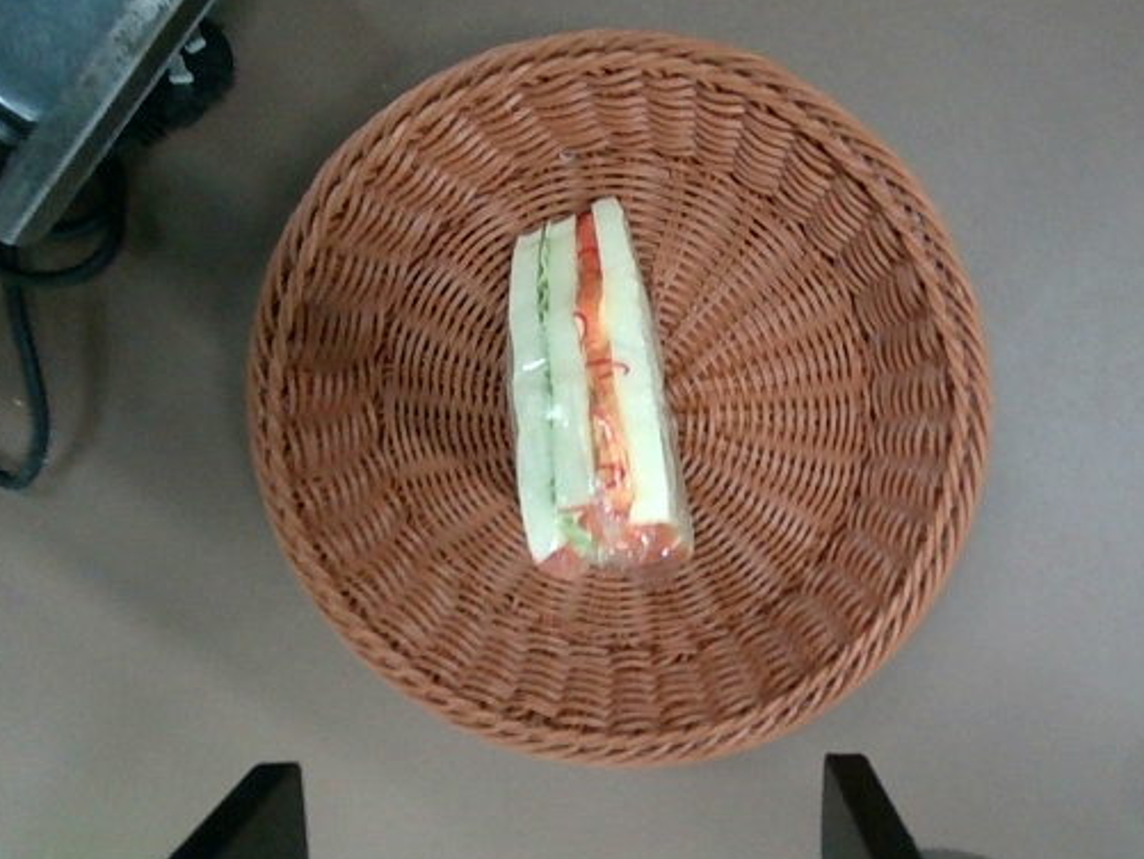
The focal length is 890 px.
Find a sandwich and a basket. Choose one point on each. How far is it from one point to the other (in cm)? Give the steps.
Sandwich: at (594, 396), depth: about 30.2 cm
Basket: at (380, 220), depth: about 35.3 cm
Difference across the image: about 11.8 cm
Depth difference = 35.3 - 30.2 = 5.1 cm
Straight-line distance = sqrt(difference across the image^2 + depth difference^2) = sqrt(11.8^2 + 5.1^2) = 12.9 cm
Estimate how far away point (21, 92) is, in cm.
33.2
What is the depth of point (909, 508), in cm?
36.8
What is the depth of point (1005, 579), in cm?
41.9
